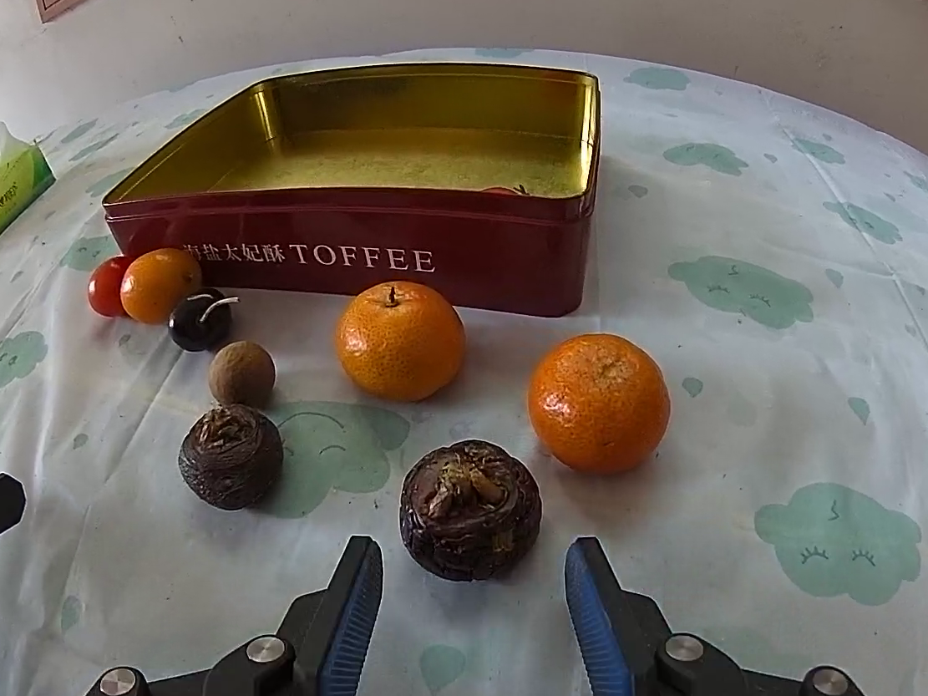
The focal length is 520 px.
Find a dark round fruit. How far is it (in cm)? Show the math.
Location: (468, 499)
Endpoints: (400, 510), (540, 510)
Apparent size = 540 - 400 = 140 px
Physical size ≈ 3.6 cm
Distance = focal length × physical size / apparent size = 520 × 3.6 / 140 = 13.4 cm
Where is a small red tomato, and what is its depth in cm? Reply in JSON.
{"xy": [106, 283], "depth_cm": 19.5}
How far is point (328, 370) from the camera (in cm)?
18.2
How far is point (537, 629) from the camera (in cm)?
12.7
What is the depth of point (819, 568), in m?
0.13
